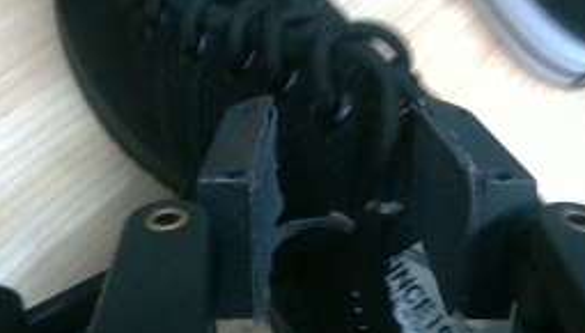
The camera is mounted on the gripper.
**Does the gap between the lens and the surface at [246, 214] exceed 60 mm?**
Yep

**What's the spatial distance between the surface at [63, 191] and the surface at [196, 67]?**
80 mm

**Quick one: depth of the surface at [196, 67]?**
151 mm

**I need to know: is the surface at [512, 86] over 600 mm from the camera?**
Nope

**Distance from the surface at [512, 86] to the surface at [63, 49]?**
214 mm

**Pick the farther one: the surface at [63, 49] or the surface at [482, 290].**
The surface at [63, 49]

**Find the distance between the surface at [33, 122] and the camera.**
198 mm

